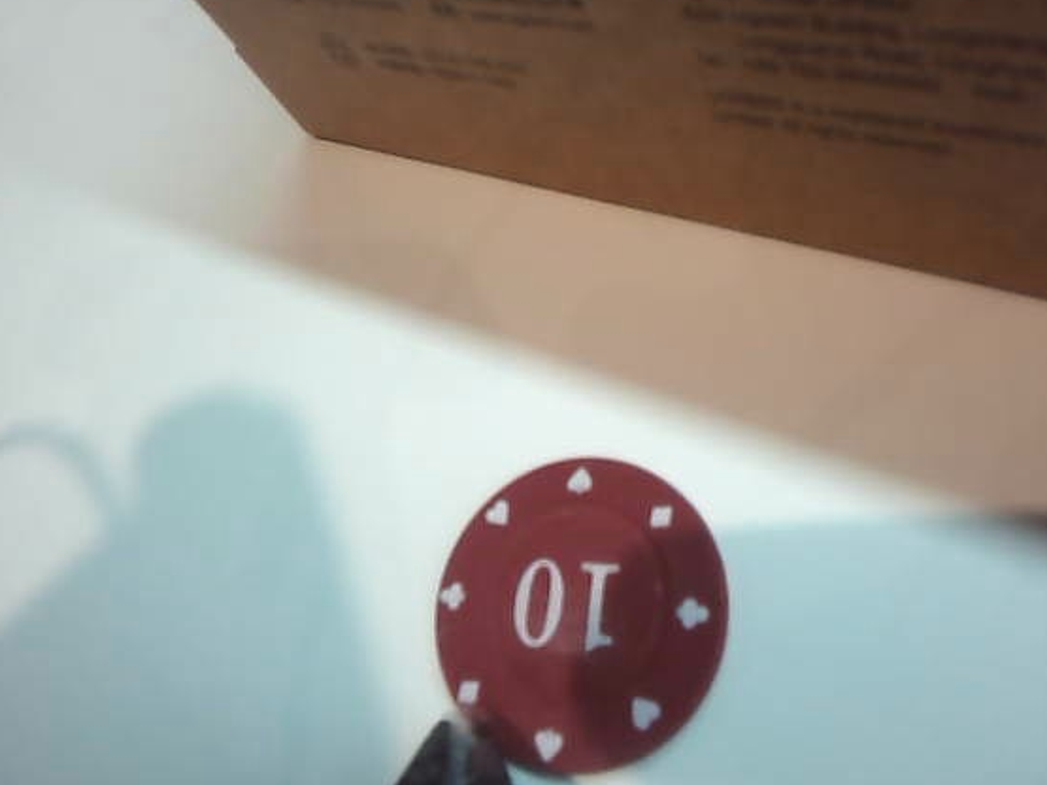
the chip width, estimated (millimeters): 38
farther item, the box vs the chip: chip
